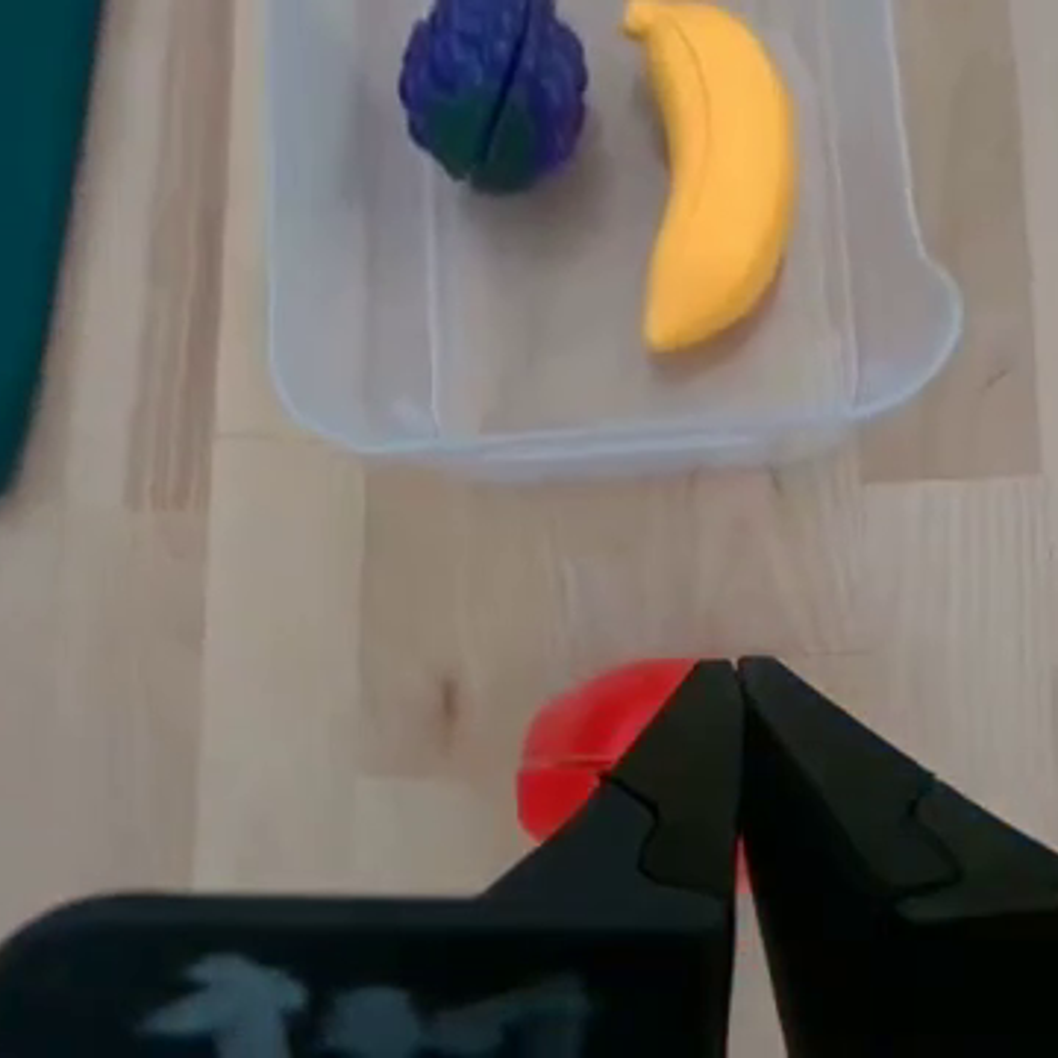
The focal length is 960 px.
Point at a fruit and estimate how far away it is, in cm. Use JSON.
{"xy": [495, 72], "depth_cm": 23.0}
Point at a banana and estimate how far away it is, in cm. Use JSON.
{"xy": [724, 98], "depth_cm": 23.8}
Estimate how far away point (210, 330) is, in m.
0.282
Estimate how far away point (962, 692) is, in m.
0.250
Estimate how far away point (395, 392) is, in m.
0.274
